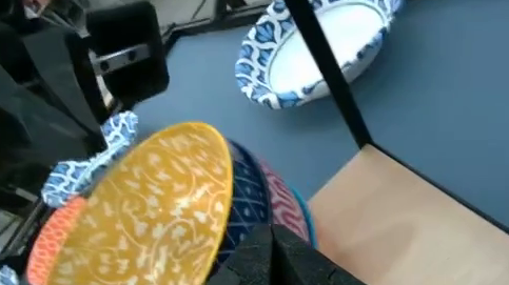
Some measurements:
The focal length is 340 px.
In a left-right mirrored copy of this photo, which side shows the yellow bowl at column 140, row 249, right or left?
right
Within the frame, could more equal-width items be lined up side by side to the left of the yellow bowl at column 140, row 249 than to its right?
no
